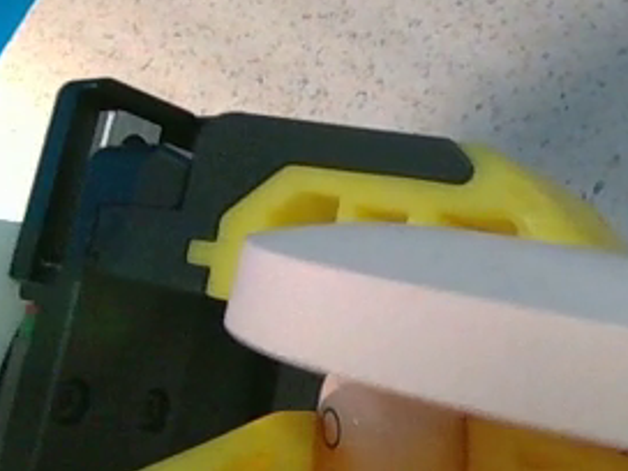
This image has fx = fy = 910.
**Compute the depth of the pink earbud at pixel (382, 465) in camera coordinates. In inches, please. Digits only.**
3

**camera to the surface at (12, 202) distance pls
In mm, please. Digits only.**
539

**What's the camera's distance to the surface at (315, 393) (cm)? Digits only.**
17

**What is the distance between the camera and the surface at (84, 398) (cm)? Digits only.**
14

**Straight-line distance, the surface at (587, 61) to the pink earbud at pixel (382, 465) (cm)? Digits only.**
29

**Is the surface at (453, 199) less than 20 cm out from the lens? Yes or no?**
yes

